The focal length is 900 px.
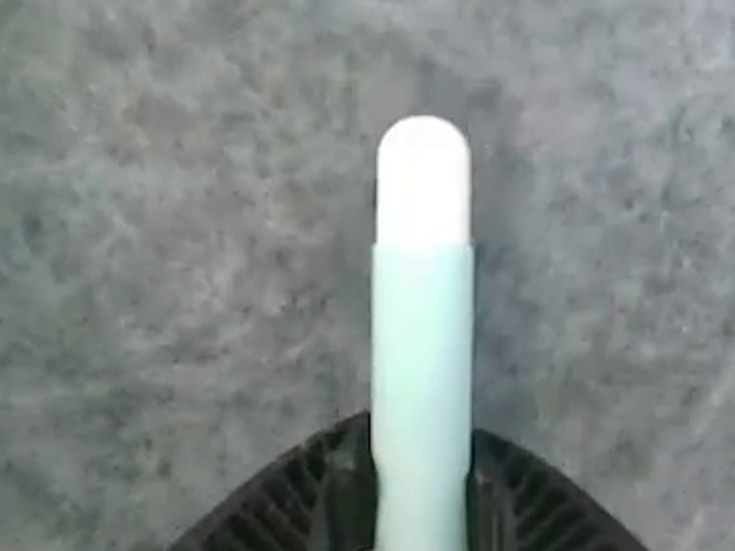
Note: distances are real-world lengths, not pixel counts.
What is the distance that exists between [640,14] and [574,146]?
0.018 meters

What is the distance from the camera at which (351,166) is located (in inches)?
4.74

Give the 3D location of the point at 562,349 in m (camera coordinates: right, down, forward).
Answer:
(0.027, 0.010, 0.122)

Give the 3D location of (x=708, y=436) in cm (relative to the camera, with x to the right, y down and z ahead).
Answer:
(4.8, 2.3, 12.2)

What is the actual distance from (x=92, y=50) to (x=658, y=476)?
0.095m

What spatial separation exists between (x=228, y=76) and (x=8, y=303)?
0.044m

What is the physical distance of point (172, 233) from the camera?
12.5cm

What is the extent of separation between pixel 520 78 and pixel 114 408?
2.84 inches

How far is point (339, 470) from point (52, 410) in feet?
0.145

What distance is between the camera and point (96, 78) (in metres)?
0.122

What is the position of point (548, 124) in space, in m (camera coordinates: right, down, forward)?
(0.024, -0.020, 0.116)

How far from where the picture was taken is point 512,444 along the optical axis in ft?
0.393

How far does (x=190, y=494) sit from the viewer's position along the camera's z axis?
5.20 inches

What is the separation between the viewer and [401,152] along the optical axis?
0.376 ft

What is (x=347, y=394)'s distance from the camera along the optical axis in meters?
0.126

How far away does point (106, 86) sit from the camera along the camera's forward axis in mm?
122

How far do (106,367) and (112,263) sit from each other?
1.5 centimetres

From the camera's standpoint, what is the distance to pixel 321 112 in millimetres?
120
